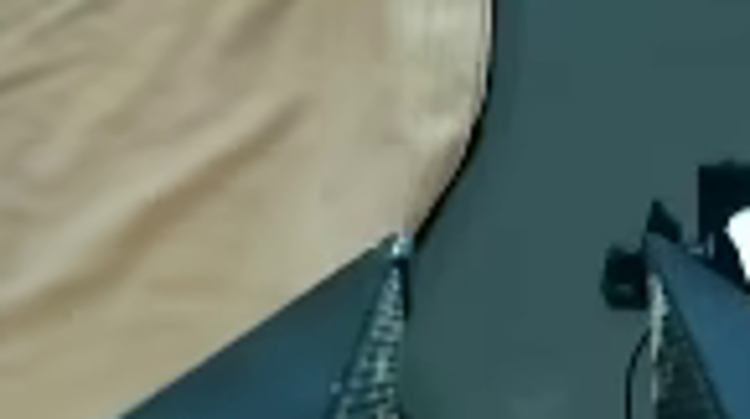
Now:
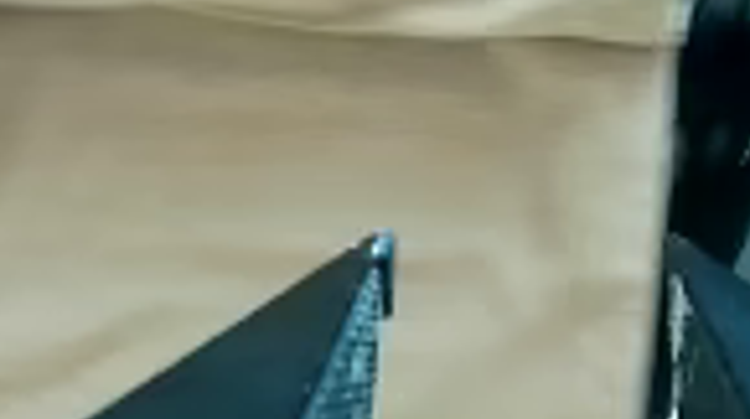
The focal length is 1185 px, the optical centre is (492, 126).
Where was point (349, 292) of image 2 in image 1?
on the gripper
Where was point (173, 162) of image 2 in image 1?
[166, 125]
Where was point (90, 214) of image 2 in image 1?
[108, 182]
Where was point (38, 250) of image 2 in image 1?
[71, 219]
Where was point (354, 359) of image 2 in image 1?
on the gripper
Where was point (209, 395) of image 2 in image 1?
on the gripper
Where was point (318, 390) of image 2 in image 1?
on the gripper
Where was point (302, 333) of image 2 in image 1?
on the gripper
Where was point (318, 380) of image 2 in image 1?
on the gripper
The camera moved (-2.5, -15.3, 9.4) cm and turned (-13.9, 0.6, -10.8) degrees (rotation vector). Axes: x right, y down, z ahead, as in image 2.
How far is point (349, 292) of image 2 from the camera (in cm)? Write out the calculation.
In image 1: it moves with the camera, so can't triangulate
Estimated depth ~ 14.3 cm
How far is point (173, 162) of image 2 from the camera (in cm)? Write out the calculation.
In image 1: (166, 125)
Lens distortion: small
Corrected for the turn = (166, 125) rotated by (13.9, -0.6, 10.8) degrees = (174, -233)
Shift in y = -233 - 162 = -395 px
Pixels from centre = -233 - 126 = -359 px
Depth = (focal length * move down - pixels from centre * move ahead) / shift = (1185 * (-15.3) - (-359) * 9.4) / (-395) = (-18130.5 - (-3374.6)) / (-395) = -14755.9 / (-395) = 37.4 cm
